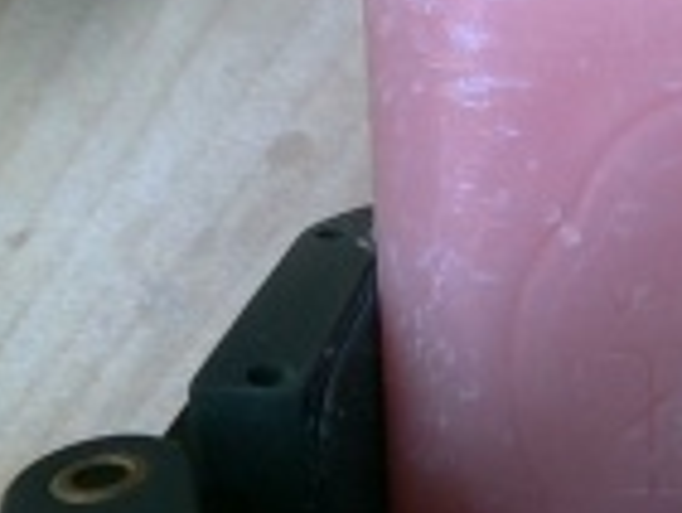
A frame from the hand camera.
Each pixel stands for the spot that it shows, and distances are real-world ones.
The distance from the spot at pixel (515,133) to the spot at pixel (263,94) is two inches.
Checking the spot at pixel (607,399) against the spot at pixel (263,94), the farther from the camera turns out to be the spot at pixel (263,94).
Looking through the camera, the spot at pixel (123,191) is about five inches away.
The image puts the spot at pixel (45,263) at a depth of five inches.
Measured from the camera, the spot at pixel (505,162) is three inches away.
